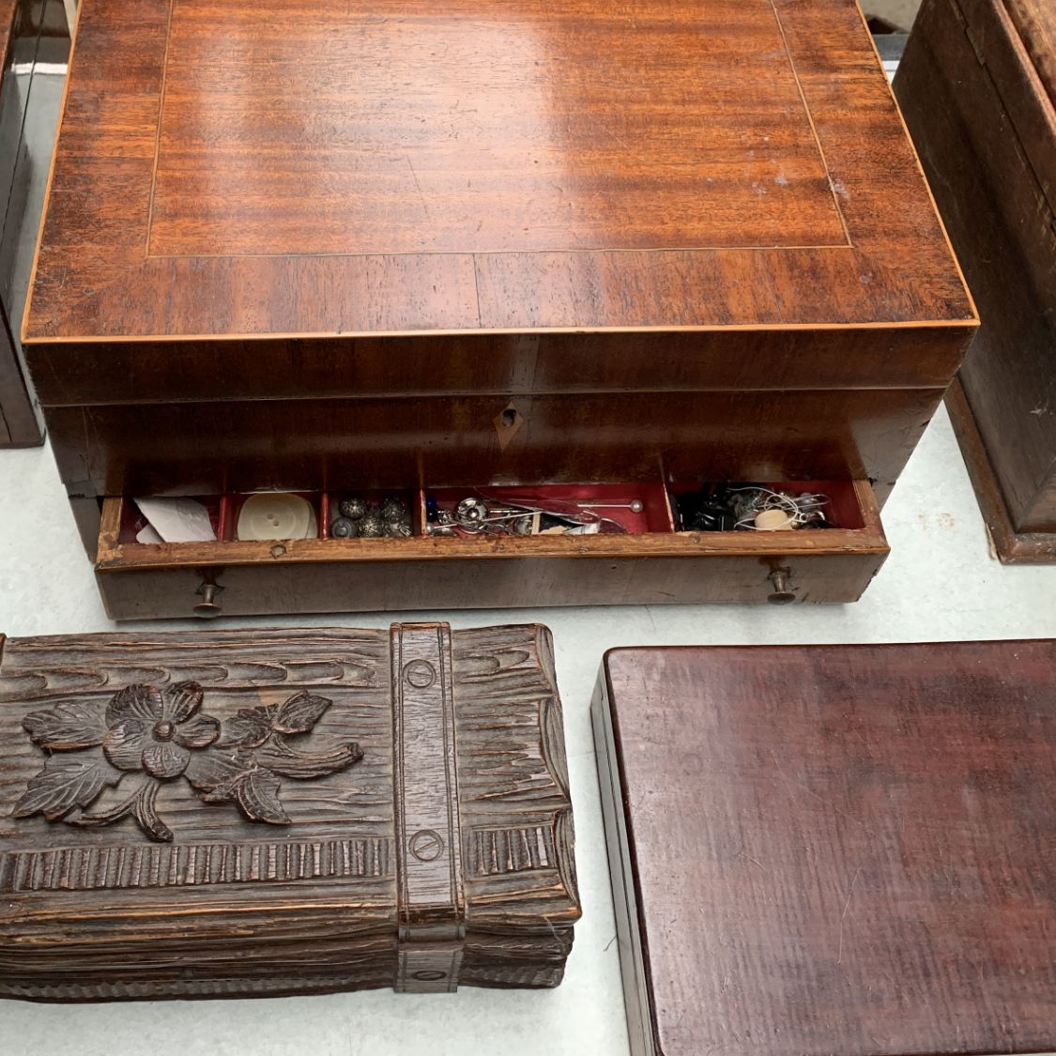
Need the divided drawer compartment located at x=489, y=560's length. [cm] 26.1 cm
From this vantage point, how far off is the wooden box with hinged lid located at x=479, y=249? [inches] 24.8 in
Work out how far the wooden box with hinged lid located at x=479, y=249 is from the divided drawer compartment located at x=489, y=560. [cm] 10.6 cm
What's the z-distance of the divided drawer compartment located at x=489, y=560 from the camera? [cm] 66.4 cm
